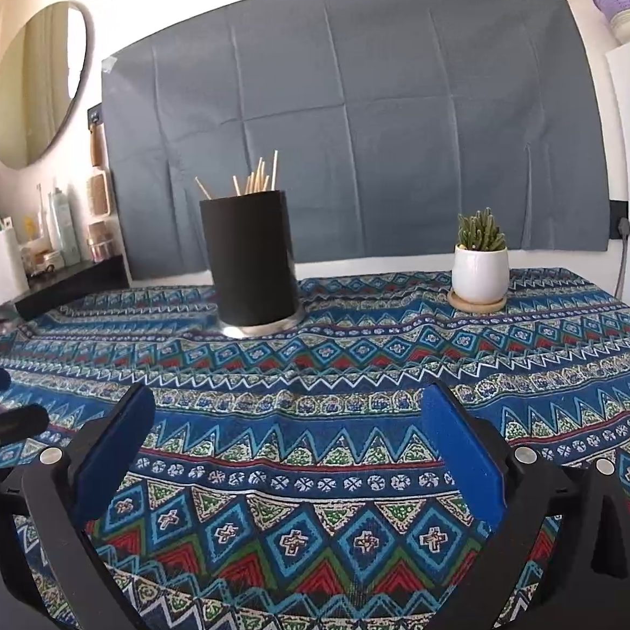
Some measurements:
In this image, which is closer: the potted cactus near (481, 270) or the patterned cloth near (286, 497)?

patterned cloth

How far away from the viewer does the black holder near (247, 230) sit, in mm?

364

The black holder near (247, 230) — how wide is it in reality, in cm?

10.0

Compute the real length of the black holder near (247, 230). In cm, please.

15.2

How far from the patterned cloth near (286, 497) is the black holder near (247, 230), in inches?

10.8

